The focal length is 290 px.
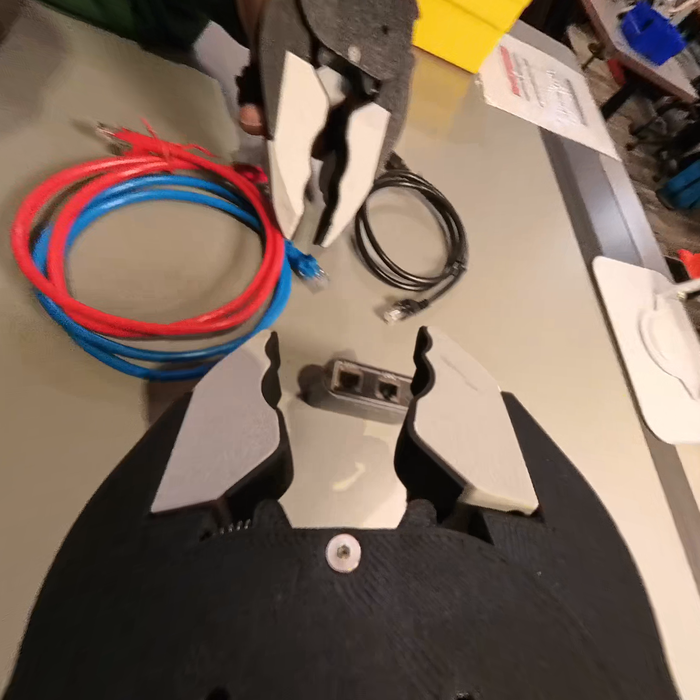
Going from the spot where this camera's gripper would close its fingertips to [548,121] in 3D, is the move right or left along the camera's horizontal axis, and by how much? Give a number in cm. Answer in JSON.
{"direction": "right", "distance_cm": 31.0}

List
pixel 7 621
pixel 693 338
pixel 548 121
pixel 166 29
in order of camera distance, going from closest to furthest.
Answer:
pixel 7 621 → pixel 166 29 → pixel 693 338 → pixel 548 121

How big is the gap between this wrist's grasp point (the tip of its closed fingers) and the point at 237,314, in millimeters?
78

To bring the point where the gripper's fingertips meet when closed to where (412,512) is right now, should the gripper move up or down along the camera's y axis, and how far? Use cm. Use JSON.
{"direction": "down", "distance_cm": 4.1}

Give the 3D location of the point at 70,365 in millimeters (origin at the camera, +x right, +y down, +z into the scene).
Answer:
(-155, 9, 162)

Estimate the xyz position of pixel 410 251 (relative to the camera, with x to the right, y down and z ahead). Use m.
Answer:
(0.057, -0.092, 0.275)

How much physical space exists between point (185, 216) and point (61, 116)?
0.348 ft

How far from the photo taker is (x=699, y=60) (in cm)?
340.6

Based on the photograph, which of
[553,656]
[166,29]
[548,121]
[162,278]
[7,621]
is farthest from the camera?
[548,121]

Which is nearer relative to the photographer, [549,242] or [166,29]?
[166,29]

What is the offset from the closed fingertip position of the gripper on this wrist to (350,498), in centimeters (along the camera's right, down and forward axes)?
(0.1, 10.5, 4.5)

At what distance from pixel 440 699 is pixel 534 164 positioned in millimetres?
530

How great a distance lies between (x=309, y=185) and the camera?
26.2cm

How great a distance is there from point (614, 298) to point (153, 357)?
47.8 centimetres

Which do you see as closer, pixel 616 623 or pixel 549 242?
pixel 616 623

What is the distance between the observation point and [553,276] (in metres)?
0.336

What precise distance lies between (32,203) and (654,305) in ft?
2.033

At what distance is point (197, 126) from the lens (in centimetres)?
24.0

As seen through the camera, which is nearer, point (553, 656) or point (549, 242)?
point (553, 656)

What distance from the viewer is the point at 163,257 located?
198mm

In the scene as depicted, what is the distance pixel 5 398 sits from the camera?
0.490ft

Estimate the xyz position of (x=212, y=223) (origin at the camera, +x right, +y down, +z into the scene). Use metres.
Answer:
(-0.102, -0.094, 0.218)

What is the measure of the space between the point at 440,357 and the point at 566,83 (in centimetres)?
73.5

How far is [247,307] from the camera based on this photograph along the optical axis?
195mm

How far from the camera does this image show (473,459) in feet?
0.229

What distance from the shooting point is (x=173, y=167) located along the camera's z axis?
0.211 metres

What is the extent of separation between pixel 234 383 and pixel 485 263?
0.294 meters
